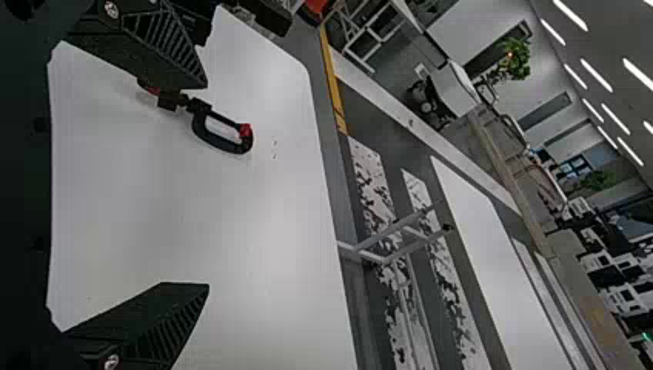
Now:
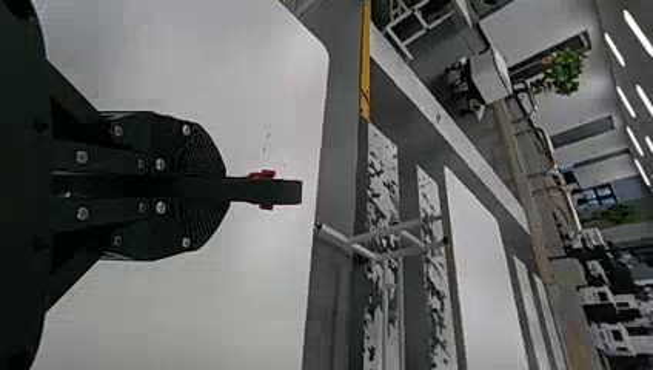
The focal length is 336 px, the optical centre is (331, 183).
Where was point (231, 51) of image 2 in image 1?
[227, 76]
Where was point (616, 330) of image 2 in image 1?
[625, 291]
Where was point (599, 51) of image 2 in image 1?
[540, 36]
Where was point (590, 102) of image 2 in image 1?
[544, 82]
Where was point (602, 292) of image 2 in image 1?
[602, 256]
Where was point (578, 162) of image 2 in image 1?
[547, 140]
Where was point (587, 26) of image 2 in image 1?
[523, 16]
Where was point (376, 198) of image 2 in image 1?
[371, 205]
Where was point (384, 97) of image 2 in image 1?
[357, 113]
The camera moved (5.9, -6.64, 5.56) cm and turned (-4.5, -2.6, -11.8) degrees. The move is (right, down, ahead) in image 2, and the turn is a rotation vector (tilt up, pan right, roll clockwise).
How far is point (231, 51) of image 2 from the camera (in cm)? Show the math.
In image 1: (227, 76)
Lens distortion: small
With the camera's turn undone = (227, 76) rotated by (4.5, 2.6, 11.8) degrees = (268, 30)
Parallax in x = 268 - 231 = 37 px
Pixels from centre = 268 - 331 = -63 px
Depth = (focal length · move right - pixels from centre · move ahead) / parallax = (336 · 5.9 - (-63) · 5.56) / 37 = (1982.4 - (-350.28)) / 37 = 2332.68 / 37 = 63.0 cm
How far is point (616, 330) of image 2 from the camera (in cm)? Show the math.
In image 1: (625, 291)
Lens distortion: small
With the camera's turn undone = (625, 291) rotated by (4.5, 2.6, 11.8) degrees = (617, 326)
Parallax in y = 326 - 330 = -4 px, too small to triangulate
Depth by eye ≈ 632.6 cm
